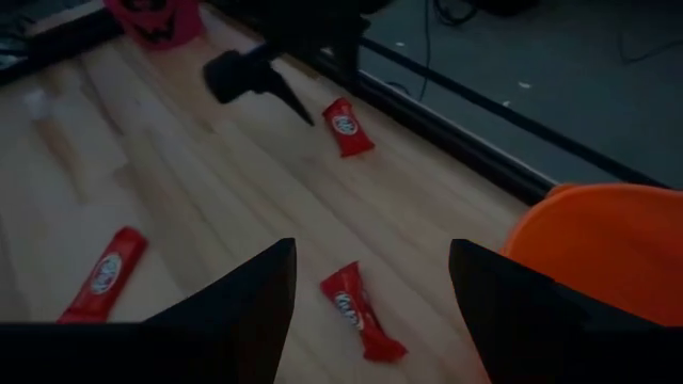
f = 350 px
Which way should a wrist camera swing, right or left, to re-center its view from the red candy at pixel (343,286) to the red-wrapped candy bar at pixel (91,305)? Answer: left
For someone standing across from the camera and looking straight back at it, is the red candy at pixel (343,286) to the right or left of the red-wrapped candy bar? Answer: left
